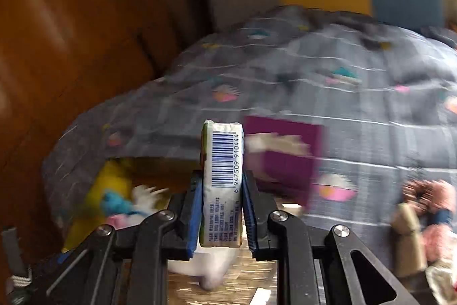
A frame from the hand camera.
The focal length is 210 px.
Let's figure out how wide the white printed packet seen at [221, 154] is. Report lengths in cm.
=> Approx. 2.0 cm.
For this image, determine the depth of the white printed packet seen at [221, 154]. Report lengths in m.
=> Approx. 0.106 m.
